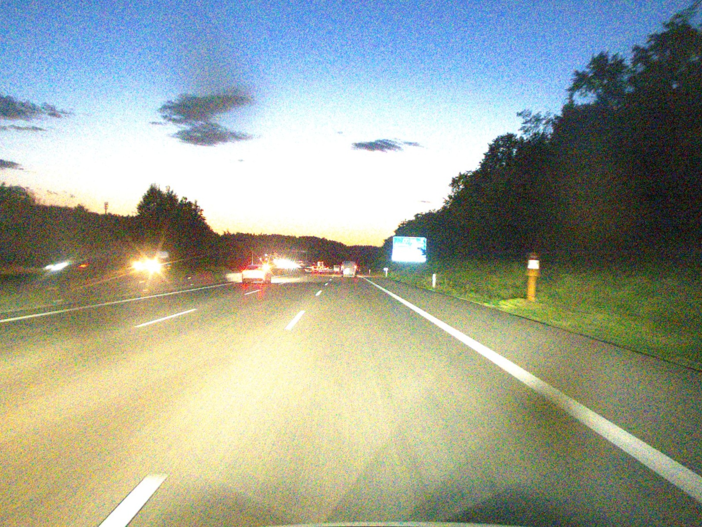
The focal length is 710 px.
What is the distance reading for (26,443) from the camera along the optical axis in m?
5.95

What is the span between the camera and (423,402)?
7.74 metres

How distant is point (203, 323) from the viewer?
58.4 feet

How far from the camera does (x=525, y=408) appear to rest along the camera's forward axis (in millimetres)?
7567

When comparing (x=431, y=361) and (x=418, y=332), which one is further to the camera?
(x=418, y=332)

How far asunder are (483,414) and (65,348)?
801 centimetres

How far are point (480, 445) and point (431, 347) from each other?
23.4ft

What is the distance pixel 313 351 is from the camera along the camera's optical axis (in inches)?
488

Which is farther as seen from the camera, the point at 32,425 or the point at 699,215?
the point at 699,215

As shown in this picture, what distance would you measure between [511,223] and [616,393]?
44.1 meters

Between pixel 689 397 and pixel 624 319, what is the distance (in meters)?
10.4

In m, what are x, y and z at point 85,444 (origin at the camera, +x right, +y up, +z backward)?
(-2.21, -1.44, -5.97)

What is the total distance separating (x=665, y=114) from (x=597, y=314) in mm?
52335

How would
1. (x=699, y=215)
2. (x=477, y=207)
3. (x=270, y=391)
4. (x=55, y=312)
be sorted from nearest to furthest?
(x=270, y=391)
(x=55, y=312)
(x=699, y=215)
(x=477, y=207)

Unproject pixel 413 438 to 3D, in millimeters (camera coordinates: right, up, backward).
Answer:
(544, -1456, -6184)

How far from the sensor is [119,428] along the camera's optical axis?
6455 millimetres

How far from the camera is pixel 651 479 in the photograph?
5.15 m

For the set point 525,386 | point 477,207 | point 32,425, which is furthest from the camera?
point 477,207

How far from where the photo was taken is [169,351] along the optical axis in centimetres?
1205

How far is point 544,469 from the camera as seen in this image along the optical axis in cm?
543

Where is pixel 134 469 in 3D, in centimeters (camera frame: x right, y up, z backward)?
(-157, -142, -518)

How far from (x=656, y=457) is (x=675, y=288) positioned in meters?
17.3

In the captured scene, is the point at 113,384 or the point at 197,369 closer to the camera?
the point at 113,384
